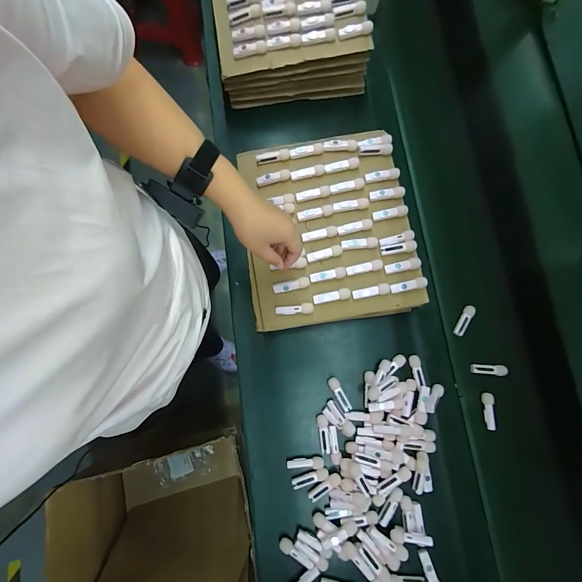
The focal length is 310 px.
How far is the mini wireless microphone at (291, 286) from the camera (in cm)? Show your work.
Edges: (272, 290), (309, 281)
Real size parallel to the image plane ~ 6.8 cm
Size in pixels = sqrt((309 - 272)**2 + (290 - 281)**2) = 38 px
Distance from the camera = focal length * real size / size in pixels = 310 * 6.8 / 38 = 55.5 cm
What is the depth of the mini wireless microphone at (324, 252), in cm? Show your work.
Edges: (306, 259), (342, 249)
Real size parallel to the image plane ~ 6.7 cm
Size in pixels = sqrt((342 - 306)**2 + (259 - 249)**2) = 37 px
Distance from the camera = focal length * real size / size in pixels = 310 * 6.7 / 37 = 56.1 cm
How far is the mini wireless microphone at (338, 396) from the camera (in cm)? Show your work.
Edges: (330, 377), (348, 411)
Real size parallel to the image plane ~ 7.2 cm
Size in pixels = sqrt((348 - 330)**2 + (411 - 377)**2) = 38 px
Distance from the camera = focal length * real size / size in pixels = 310 * 7.2 / 38 = 58.7 cm
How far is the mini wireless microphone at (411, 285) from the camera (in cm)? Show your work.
Edges: (390, 289), (427, 281)
Real size parallel to the image plane ~ 6.7 cm
Size in pixels = sqrt((427 - 390)**2 + (289 - 281)**2) = 38 px
Distance from the camera = focal length * real size / size in pixels = 310 * 6.7 / 38 = 54.7 cm
